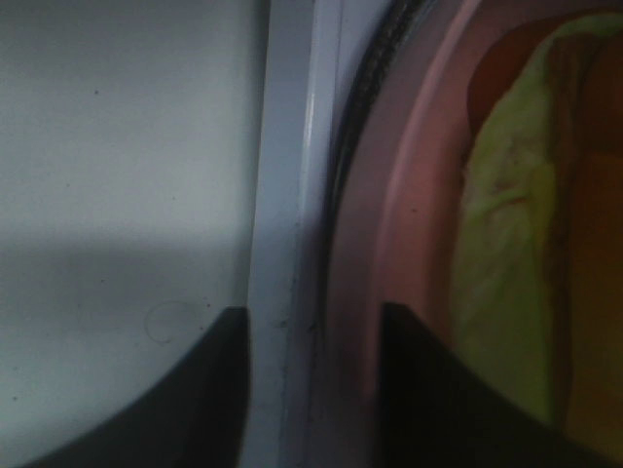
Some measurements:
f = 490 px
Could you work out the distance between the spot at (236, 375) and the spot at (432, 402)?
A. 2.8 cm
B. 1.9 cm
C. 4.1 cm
C
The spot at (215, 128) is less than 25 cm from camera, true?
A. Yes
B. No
A
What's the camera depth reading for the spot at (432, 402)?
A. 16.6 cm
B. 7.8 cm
B
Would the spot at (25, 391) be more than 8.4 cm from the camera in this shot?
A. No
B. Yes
B
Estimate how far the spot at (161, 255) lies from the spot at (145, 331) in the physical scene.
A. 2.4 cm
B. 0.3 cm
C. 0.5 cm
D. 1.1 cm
A
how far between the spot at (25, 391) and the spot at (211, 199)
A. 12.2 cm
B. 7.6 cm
B
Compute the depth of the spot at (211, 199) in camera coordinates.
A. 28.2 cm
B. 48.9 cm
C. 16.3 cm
C
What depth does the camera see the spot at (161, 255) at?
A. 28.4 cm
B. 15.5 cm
B
